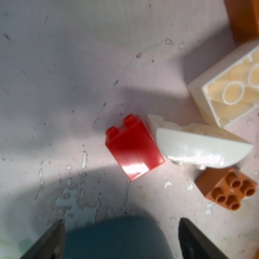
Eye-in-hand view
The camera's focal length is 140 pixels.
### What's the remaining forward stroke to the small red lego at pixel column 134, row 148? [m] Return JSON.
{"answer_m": 0.034}

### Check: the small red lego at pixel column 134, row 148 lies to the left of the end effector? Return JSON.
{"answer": false}

